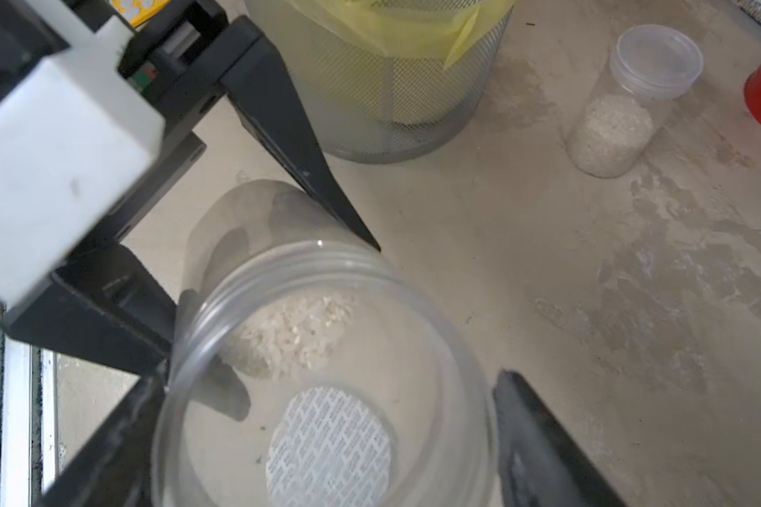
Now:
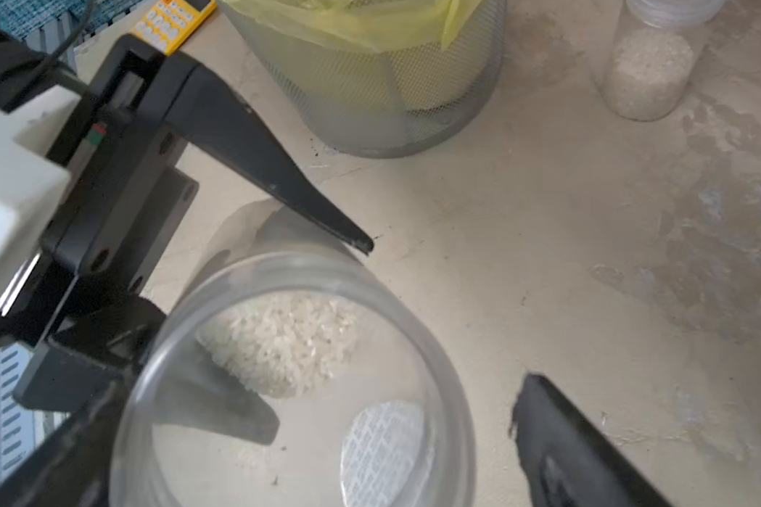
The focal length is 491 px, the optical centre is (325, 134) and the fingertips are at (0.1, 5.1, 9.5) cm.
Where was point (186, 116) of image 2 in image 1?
[241, 82]
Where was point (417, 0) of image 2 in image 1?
[436, 15]
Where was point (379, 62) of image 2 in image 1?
[382, 65]
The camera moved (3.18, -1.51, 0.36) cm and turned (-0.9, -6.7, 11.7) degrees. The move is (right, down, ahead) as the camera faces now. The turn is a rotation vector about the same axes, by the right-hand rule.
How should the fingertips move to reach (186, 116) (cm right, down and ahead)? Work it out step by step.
Match in image 1: (241, 82)
Lens distortion: small
Without the rotation = (241, 82) rotated by (0.9, 6.7, -11.7) degrees = (289, 87)
Parallax in x = 289 - 186 = 103 px
Pixels from centre = 289 - 325 = -36 px
Depth = (focal length * move right - pixels from centre * move ahead) / parallax = (491 * 3.18 - (-36) * 0.36) / 103 = (1561.38 - (-12.96)) / 103 = 1574.34 / 103 = 15.3 cm
Right of the camera = (x - centre x) * depth / focal length = (186 - 325) * 15.3 / 491 = -4.3 cm
Down from the camera = (y - centre y) * depth / focal length = (116 - 134) * 15.3 / 491 = -0.6 cm
Offset = (right, down, depth) - fingertips = (-4.3, -0.6, 15.3) - (0.1, 5.1, 9.5) = (-4.4, -5.7, 5.8) cm
Between the fingers? no
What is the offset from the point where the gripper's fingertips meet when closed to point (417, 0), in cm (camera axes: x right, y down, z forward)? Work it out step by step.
Match in image 1: (436, 15)
Lens distortion: small
Without the rotation = (436, 15) rotated by (0.9, 6.7, -11.7) degrees = (470, -24)
Parallax in x = 470 - 417 = 53 px
Pixels from centre = 470 - 325 = 145 px
Depth = (focal length * move right - pixels from centre * move ahead) / parallax = (491 * 3.18 - 145 * 0.36) / 53 = (1561.38 - 52.2) / 53 = 1509.18 / 53 = 28.5 cm
Right of the camera ≈ 5.3 cm
Down from the camera ≈ -7.3 cm
Offset = (right, down, depth) - fingertips = (5.3, -7.3, 28.5) - (0.1, 5.1, 9.5) = (5.2, -12.4, 19.0) cm
Between the fingers? no
